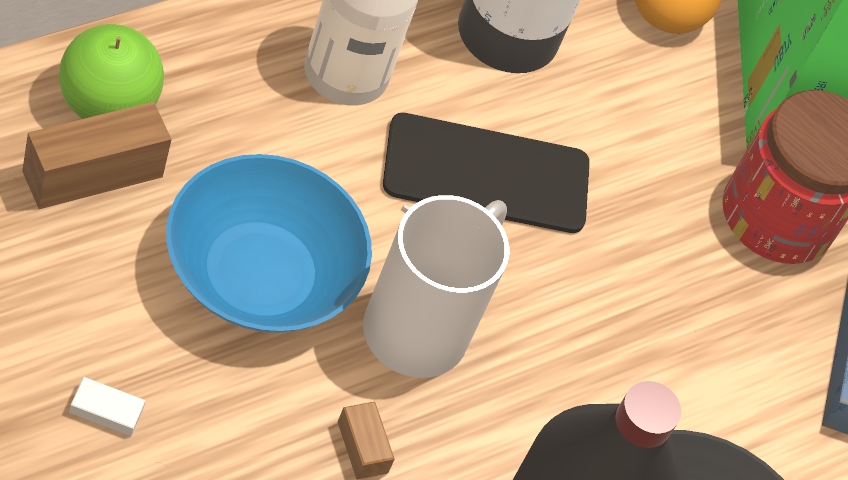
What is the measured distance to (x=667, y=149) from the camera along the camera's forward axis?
66.99 inches

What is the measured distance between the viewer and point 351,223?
61.82 inches

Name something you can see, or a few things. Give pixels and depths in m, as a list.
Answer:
- block (365,440): 1.496 m

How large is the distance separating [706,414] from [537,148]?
0.733 feet

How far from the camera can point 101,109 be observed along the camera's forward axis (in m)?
1.565

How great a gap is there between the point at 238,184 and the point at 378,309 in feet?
0.435

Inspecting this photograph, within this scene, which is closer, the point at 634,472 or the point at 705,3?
the point at 634,472

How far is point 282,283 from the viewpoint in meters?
1.566

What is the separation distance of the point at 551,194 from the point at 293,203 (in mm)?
184

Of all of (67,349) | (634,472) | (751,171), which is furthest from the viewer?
(751,171)

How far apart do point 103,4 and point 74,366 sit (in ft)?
3.461

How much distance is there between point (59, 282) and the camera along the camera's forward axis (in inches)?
60.38

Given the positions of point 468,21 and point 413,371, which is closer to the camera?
point 413,371

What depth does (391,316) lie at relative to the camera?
151.5 cm

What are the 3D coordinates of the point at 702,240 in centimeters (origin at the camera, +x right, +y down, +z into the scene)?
(19.4, 0.0, 166.5)

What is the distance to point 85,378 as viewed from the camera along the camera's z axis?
4.882 feet

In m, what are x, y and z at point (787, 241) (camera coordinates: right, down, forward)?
(0.249, 0.001, 1.640)

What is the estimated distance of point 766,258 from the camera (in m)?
1.661
